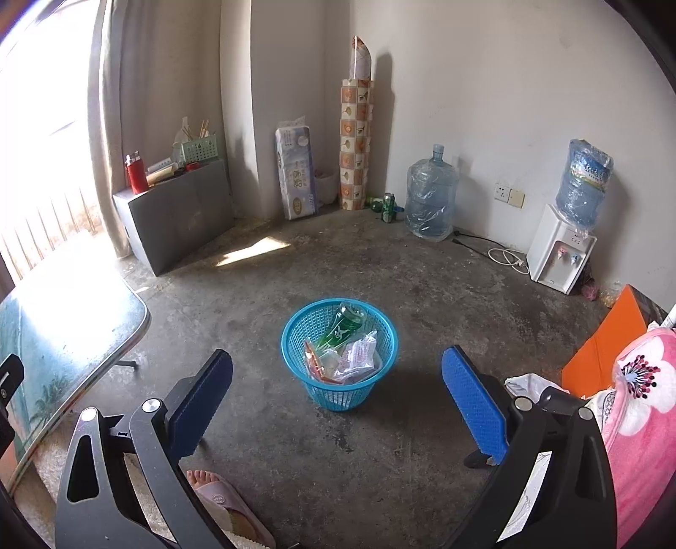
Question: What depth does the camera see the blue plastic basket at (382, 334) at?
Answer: 57.8 centimetres.

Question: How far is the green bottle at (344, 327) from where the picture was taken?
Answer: 58.7 centimetres.

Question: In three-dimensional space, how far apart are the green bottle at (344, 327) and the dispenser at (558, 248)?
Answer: 111.4 centimetres.

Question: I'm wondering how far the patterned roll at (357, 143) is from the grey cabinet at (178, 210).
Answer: 101.0 centimetres.

